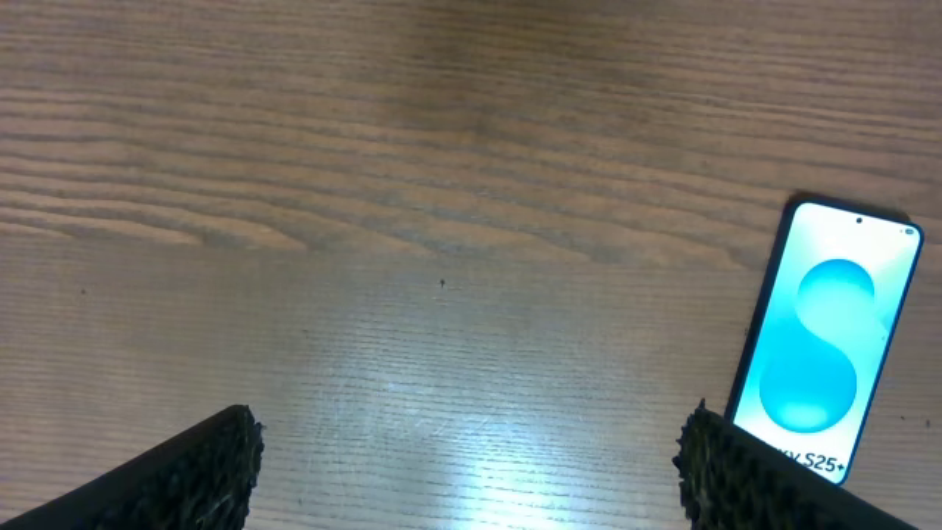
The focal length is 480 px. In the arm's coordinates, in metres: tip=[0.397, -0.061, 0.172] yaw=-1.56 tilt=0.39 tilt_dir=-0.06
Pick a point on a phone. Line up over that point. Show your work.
Phone: at (848, 245)
Spot straight below the gripper: (463, 304)
Offset right in the image ≈ 0.214 m
Offset up in the image ≈ 0.036 m
Image right, in the arm's axes = (cos(yaw), sin(yaw)) = (cos(-1.56), sin(-1.56)) = (0.011, -1.000)
Image up, in the arm's axes = (-sin(yaw), cos(yaw)) = (1.000, 0.011)
Move = offset right × image right + offset up × image up = 0.214 × (0.011, -1.000) + 0.036 × (1.000, 0.011) = (0.038, -0.214) m
Goal = tip + move = (0.397, -0.061) + (0.038, -0.214) = (0.435, -0.275) m
Distance to move = √(0.038² + (-0.214)²) = 0.217 m
Lined up before moving (within 0.02 m)? 0.217 ≥ 0.02, so no
